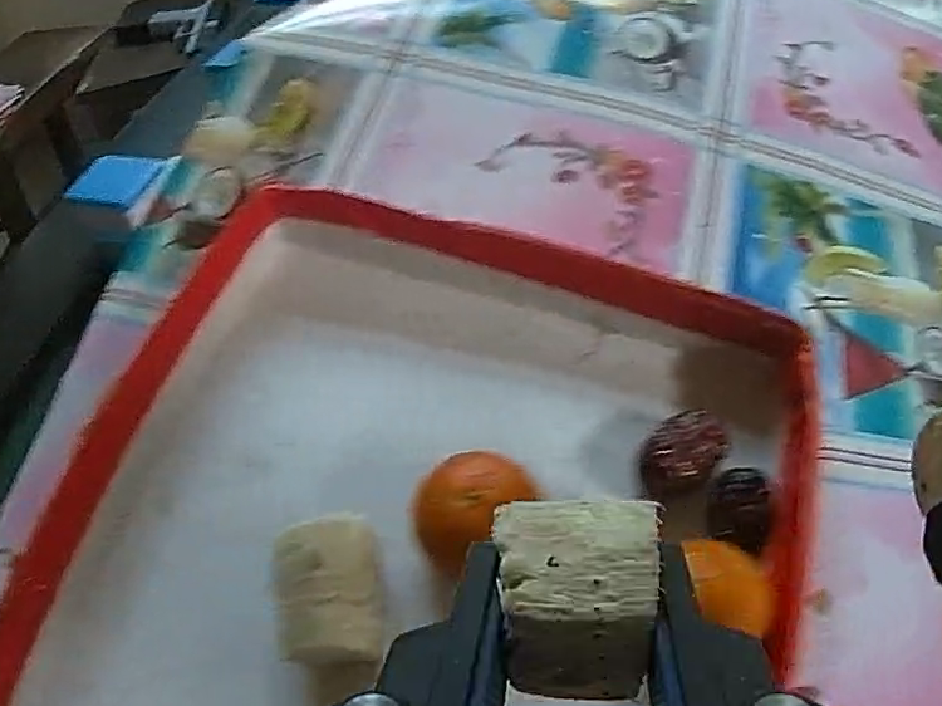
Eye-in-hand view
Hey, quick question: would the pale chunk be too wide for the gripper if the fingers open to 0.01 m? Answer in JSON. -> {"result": true}
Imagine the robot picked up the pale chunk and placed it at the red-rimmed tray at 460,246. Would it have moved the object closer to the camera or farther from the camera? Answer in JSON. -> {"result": "farther"}
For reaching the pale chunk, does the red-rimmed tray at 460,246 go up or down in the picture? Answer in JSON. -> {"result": "down"}
